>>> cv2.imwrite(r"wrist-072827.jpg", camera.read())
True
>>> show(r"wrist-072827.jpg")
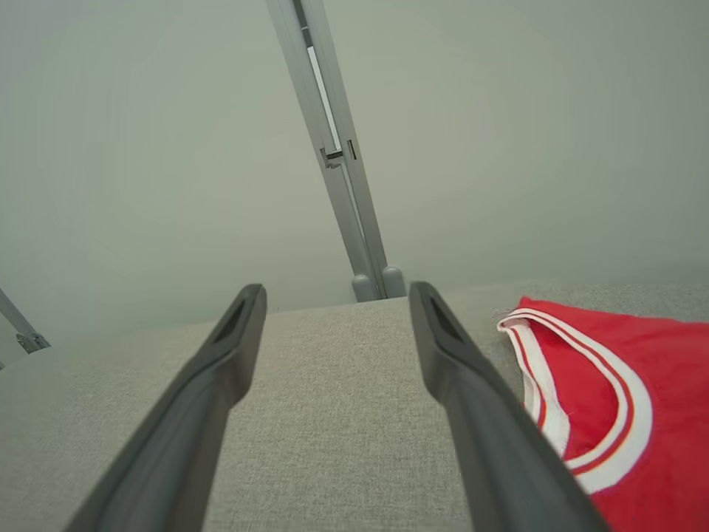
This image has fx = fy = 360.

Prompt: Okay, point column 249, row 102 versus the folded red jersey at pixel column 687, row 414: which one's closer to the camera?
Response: Of point column 249, row 102 and the folded red jersey at pixel column 687, row 414, the lower depth value goes to the folded red jersey at pixel column 687, row 414.

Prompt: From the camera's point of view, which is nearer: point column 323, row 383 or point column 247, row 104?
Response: Depth-wise, of point column 323, row 383 and point column 247, row 104, the nearer is point column 323, row 383.

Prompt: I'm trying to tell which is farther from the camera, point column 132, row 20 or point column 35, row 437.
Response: Of point column 132, row 20 and point column 35, row 437, the one farther from the camera is point column 132, row 20.

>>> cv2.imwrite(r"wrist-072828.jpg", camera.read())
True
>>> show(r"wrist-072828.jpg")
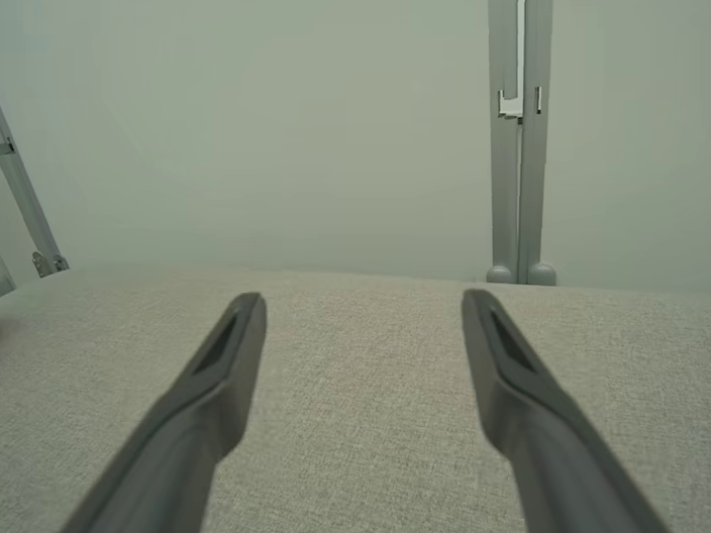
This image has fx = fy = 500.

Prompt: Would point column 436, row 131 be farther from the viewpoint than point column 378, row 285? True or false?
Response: true

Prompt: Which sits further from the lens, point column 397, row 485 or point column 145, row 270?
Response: Comparing point column 145, row 270 with point column 397, row 485, the object at greater depth is point column 145, row 270.

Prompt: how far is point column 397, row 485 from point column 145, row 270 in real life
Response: Point column 145, row 270 and point column 397, row 485 sit about 43.4 cm from each other.

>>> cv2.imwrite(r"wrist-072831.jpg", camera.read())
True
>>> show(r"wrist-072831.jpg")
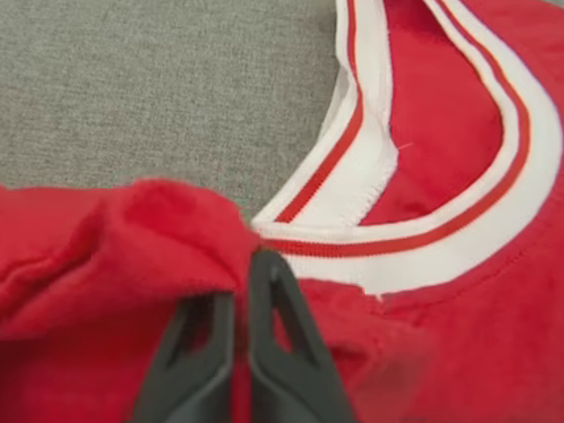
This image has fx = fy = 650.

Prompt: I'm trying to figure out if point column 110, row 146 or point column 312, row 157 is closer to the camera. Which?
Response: Of point column 110, row 146 and point column 312, row 157, the camera is closer to point column 312, row 157.

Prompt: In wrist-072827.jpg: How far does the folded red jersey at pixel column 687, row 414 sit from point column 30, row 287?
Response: The straight-line distance between point column 30, row 287 and the folded red jersey at pixel column 687, row 414 is 111.4 cm.

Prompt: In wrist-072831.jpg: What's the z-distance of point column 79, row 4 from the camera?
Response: The z-distance from the camera to point column 79, row 4 is 24.5 cm.

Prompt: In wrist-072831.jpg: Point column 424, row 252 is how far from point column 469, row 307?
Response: The real-world distance between point column 469, row 307 and point column 424, row 252 is approximately 1.7 cm.

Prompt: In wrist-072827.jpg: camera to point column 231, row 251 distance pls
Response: The z-distance from the camera to point column 231, row 251 is 70.5 cm.

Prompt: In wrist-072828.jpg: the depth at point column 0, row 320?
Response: Point column 0, row 320 is at a depth of 49.8 cm.

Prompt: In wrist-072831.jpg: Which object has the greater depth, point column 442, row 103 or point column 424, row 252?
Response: Between point column 442, row 103 and point column 424, row 252, the object deeper in the scene is point column 442, row 103.

